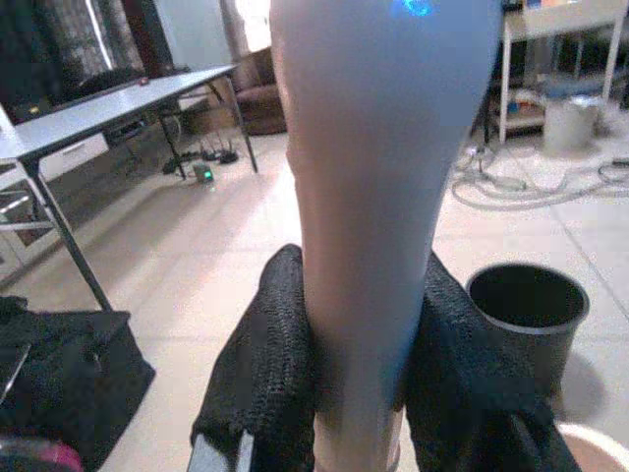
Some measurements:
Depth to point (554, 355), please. Approx. 83.8 centimeters
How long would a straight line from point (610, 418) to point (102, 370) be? Approx. 114.6 centimeters
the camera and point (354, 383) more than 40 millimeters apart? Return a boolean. True
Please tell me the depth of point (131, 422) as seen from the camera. Approx. 106.6 centimeters
